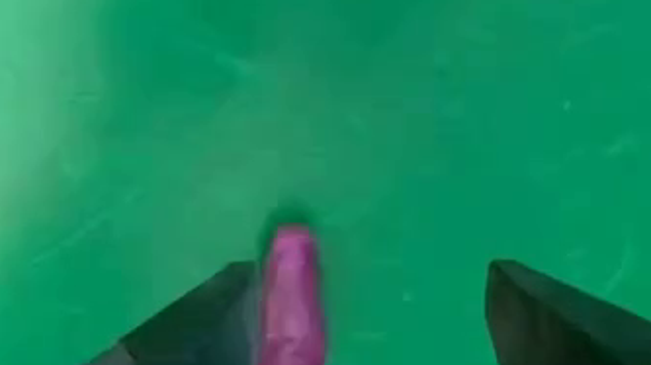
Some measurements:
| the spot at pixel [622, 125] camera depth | 16.9 cm |
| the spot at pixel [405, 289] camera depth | 18.3 cm |
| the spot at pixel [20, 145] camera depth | 14.3 cm |
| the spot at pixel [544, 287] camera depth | 9.2 cm |
